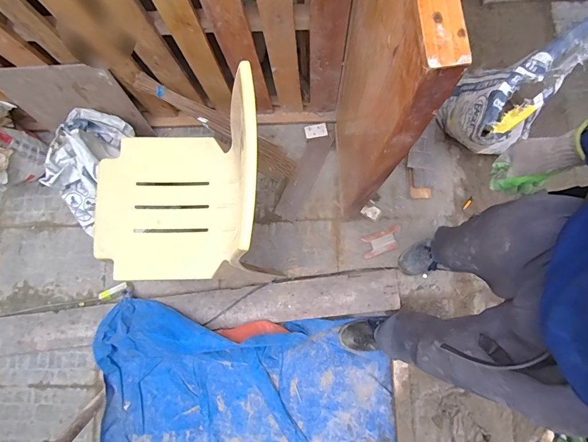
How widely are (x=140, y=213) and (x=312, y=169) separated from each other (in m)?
0.681

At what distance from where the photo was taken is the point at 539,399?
50.5 cm

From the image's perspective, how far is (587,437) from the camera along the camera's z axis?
0.480 metres

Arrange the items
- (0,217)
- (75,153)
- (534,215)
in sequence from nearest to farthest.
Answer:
(534,215)
(75,153)
(0,217)

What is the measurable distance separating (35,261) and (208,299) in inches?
26.88

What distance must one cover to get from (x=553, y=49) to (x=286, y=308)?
1099 mm

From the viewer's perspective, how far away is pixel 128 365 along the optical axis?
1219 millimetres

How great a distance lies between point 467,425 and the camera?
1131 millimetres

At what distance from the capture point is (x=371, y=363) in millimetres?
1220

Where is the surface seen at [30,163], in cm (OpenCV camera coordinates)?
(-97.0, -21.1, 126.1)

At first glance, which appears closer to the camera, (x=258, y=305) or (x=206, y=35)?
(x=206, y=35)

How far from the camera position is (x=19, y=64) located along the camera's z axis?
1.002m

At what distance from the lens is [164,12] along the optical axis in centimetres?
83.2

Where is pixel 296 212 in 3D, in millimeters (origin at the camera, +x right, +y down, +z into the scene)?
(8, -32, 1324)

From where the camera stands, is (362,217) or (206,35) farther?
(362,217)

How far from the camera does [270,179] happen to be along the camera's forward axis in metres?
1.282

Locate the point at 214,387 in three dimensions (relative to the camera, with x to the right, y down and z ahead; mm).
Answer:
(-282, 593, 1220)

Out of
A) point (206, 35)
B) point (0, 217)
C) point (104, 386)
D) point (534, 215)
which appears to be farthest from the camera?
point (0, 217)

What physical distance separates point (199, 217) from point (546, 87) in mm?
998

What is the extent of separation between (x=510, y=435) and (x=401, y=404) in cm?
38.5

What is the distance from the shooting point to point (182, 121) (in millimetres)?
1359

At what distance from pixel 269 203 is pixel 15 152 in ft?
2.984

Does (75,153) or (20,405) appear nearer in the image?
(75,153)
